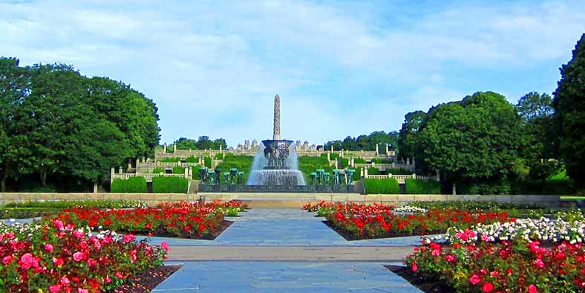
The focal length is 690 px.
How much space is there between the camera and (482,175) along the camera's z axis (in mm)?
55870

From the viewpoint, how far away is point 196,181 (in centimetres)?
5578

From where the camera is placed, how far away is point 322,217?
26326mm

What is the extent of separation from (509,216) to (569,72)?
18711mm

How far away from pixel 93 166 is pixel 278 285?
4436 cm

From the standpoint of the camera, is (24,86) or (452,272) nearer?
(452,272)

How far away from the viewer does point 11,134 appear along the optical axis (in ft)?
166

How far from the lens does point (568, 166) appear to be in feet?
127

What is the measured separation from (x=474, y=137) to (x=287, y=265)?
4647cm

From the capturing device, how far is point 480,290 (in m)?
8.43

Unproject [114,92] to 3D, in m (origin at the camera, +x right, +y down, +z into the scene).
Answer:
(-17.61, -5.33, 67.37)

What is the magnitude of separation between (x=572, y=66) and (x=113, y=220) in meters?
30.4

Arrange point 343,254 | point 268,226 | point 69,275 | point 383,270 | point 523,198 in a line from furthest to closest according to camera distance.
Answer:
point 523,198, point 268,226, point 343,254, point 383,270, point 69,275

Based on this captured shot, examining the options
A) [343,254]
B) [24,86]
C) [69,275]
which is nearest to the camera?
[69,275]

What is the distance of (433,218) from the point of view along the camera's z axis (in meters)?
19.4

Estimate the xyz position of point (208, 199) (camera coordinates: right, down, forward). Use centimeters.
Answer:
(-468, 296, 3842)

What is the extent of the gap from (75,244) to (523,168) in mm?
53236

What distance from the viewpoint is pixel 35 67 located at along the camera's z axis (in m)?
53.4

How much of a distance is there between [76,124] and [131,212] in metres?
33.7

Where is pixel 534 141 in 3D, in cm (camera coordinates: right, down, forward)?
(2077, -43, 5946)

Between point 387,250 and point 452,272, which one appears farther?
point 387,250

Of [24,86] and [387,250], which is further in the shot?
[24,86]

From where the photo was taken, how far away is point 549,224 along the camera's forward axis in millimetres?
13666
